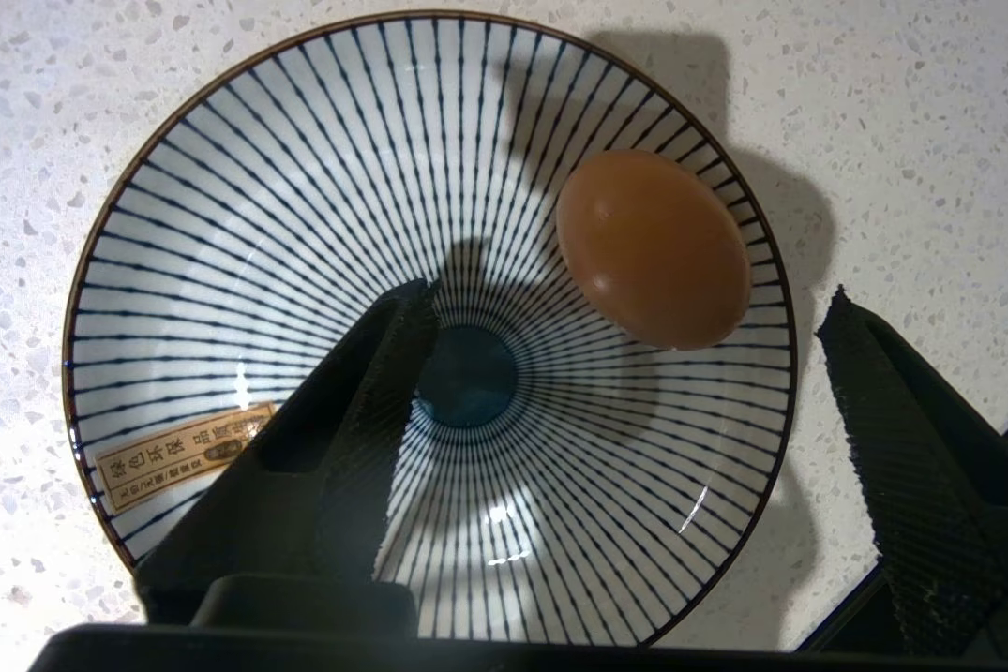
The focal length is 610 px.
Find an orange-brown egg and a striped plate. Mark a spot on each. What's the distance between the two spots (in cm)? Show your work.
Orange-brown egg: pixel (654, 248), depth ≈ 14.9 cm
Striped plate: pixel (250, 234), depth ≈ 15.5 cm
Gap in the image plane ≈ 10.3 cm
Depth gap = 15.5 - 14.9 = 0.6 cm
Total distance = sqrt(gap in the image plane^2 + depth gap^2) = sqrt(10.3^2 + 0.6^2) = 10.3 cm
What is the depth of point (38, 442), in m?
0.17
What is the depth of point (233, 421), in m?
0.16
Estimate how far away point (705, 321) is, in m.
0.15
